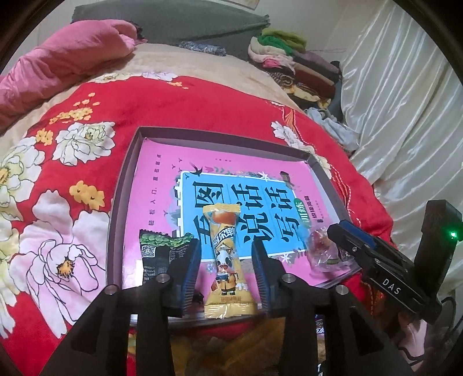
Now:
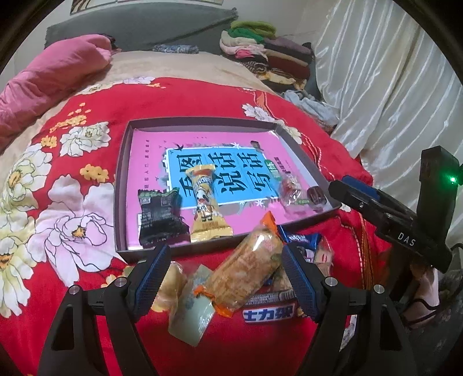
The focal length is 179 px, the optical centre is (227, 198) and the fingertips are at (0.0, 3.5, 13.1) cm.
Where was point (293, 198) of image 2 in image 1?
[324, 257]
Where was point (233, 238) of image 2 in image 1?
[256, 317]
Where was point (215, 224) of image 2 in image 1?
[237, 299]
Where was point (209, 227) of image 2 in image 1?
[230, 302]
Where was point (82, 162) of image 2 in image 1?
[74, 176]
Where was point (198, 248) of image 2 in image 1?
[214, 324]
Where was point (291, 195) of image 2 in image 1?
[322, 253]
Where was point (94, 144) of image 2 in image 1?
[93, 151]
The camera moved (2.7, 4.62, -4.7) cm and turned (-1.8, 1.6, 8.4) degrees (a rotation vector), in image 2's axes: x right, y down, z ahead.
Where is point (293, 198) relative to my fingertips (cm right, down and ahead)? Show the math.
Match in image 1: (324, 257)
Lens distortion: too large to triangulate
Depth by eye ~ 22.7 cm
Right of the camera ~ 8.7 cm
Down from the camera ~ 0.0 cm
Offset = (right, down, depth) - fingertips = (8.7, 0.0, 22.7) - (0.0, 3.5, 13.1) = (8.7, -3.5, 9.6) cm
If I closed now, would that point be between the fingertips? no
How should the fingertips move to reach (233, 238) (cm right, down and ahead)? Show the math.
Match in image 1: (256, 317)
Lens distortion: too large to triangulate
Depth by eye ~ 16.9 cm
Right of the camera = (x - centre x) * depth / focal length = (233 - 227) * 16.9 / 179 = 0.6 cm
Down from the camera = (y - centre y) * depth / focal length = (238 - 198) * 16.9 / 179 = 3.8 cm
Offset = (right, down, depth) - fingertips = (0.6, 3.8, 16.9) - (0.0, 3.5, 13.1) = (0.6, 0.3, 3.8) cm
If I closed now, would that point be between the fingertips? no
